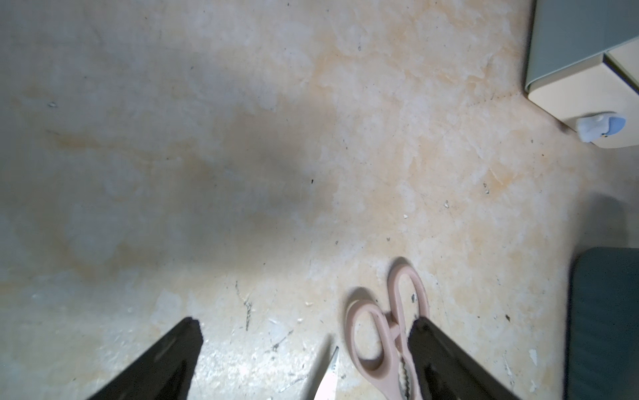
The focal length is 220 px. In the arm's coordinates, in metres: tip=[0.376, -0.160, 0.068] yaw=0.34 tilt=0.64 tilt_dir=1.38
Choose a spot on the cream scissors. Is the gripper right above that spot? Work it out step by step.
Cream scissors: pixel (382, 377)
Where the gripper would land: (284, 289)
Gap right in the picture ≈ 0.073 m
Gap up in the picture ≈ -0.065 m
Picture right, in the arm's axes = (cos(yaw), sin(yaw)) = (cos(0.34), sin(0.34)) = (0.943, 0.333)
Picture up, in the arm's axes = (-sin(yaw), cos(yaw)) = (-0.333, 0.943)
Move = gap right × picture right + gap up × picture up = 0.073 × (0.943, 0.333) + (-0.065) × (-0.333, 0.943) = (0.090, -0.037) m
Goal = tip + move = (0.376, -0.160) + (0.090, -0.037) = (0.466, -0.197) m
Distance to move = √(0.090² + (-0.037)²) = 0.097 m
Lined up (within 0.02 m)? 0.097 ≥ 0.02, so no
